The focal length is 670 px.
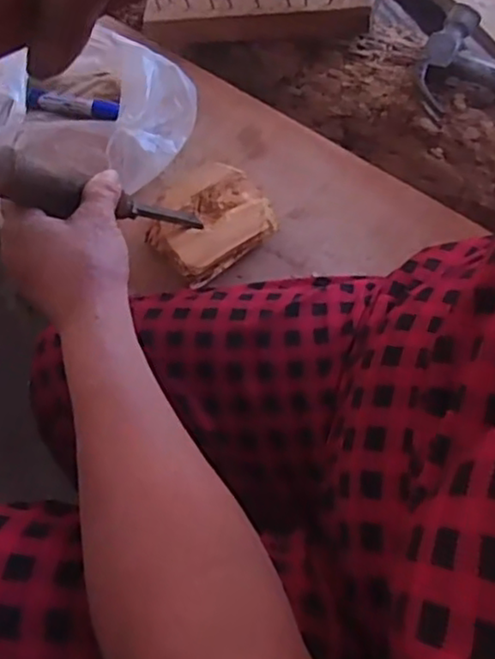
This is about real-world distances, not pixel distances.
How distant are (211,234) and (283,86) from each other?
0.23 meters

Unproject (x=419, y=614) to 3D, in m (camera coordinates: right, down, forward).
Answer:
(0.049, 0.079, 0.210)

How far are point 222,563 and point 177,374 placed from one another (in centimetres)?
18.9

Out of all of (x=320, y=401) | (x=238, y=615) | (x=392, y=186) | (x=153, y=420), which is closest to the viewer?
(x=238, y=615)

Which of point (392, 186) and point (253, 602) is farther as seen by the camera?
point (392, 186)

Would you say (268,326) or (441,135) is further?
(441,135)

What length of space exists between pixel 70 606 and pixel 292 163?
463mm

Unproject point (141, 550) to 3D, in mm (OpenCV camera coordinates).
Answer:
(-43, 86, 281)

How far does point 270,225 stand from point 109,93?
0.25 metres

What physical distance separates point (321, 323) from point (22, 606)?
9.79 inches

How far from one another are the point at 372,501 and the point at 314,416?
120 millimetres

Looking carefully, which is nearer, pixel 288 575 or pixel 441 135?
pixel 288 575

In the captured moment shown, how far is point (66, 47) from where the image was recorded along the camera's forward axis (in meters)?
0.24

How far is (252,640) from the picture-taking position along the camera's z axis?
264 mm

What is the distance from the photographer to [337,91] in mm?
671

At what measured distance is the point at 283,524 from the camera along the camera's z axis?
0.45 m

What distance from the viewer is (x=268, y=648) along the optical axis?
26.4 cm

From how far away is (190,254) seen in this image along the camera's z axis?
571mm

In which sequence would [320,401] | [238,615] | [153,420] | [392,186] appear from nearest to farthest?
[238,615] → [153,420] → [320,401] → [392,186]

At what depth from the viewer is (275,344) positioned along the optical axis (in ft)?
1.51

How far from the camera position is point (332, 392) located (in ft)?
1.44

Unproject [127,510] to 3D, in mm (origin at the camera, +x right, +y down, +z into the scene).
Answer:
(-51, 74, 295)

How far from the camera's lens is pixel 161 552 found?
282mm
